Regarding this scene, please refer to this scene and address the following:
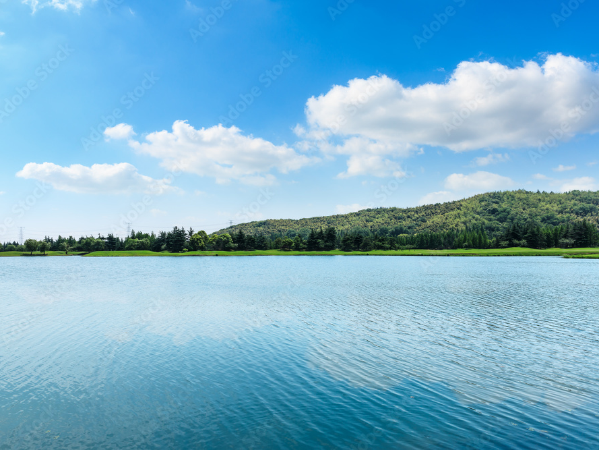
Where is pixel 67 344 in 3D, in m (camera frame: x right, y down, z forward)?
(-15.33, 7.90, 23.10)

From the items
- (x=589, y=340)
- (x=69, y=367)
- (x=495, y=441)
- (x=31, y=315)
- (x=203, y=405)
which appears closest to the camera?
(x=495, y=441)

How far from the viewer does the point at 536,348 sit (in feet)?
70.7

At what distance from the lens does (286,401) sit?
47.7ft

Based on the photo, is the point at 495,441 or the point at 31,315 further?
the point at 31,315

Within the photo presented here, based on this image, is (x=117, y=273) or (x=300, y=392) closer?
(x=300, y=392)

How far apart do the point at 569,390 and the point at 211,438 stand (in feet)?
49.1

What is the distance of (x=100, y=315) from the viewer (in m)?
32.6

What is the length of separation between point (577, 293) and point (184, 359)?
153ft

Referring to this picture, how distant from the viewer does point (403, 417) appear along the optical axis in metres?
13.1

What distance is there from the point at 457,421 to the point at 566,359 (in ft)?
36.6

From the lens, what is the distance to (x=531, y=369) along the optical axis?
1798 centimetres

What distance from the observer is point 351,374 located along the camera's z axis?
17.7 metres

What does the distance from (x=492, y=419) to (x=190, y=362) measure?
14.7m

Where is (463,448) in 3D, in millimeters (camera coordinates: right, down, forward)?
(5102, 6968, 11001)

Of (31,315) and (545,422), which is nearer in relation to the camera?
(545,422)

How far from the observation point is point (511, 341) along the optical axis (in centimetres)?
2316

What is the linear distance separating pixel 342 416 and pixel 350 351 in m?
8.27

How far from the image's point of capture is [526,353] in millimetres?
20657

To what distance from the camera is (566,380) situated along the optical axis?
1646 centimetres

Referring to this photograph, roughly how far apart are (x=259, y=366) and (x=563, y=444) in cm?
1309

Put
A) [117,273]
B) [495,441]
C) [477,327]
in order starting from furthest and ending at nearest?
[117,273]
[477,327]
[495,441]

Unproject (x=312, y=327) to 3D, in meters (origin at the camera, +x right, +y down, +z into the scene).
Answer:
(1.05, 8.04, 27.51)
